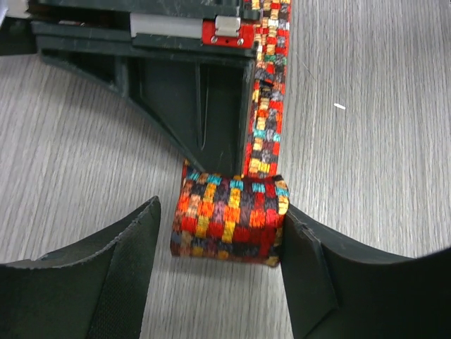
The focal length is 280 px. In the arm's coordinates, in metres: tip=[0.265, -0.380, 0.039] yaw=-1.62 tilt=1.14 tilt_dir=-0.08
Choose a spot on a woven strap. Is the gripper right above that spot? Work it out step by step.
Woven strap: at (229, 218)
Going straight down, the gripper lands at: (219, 204)
Gap right in the image ≈ 0.003 m
Gap up in the image ≈ -0.009 m
Image right, in the arm's axes = (cos(yaw), sin(yaw)) = (cos(-1.62), sin(-1.62)) = (-0.049, -0.999)
Image up, in the arm's axes = (-sin(yaw), cos(yaw)) = (0.999, -0.049)
Move = gap right × image right + gap up × image up = 0.003 × (-0.049, -0.999) + (-0.009) × (0.999, -0.049) = (-0.009, -0.003) m
Target = tip + move = (0.265, -0.380) + (-0.009, -0.003) = (0.256, -0.383) m
Distance to move = √((-0.009)² + (-0.003)²) = 0.009 m
Lined up (within 0.02 m)? 0.009 < 0.02, so yes
